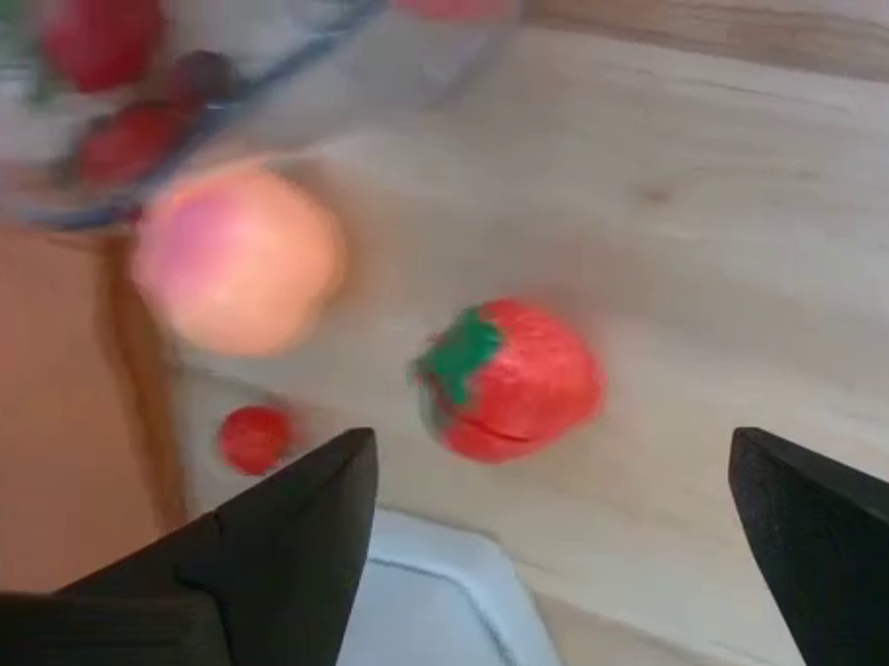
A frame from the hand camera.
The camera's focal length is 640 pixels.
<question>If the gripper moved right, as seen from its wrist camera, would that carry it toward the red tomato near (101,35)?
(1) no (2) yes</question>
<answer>(1) no</answer>
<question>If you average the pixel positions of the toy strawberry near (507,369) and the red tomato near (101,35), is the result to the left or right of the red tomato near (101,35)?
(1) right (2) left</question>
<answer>(1) right</answer>
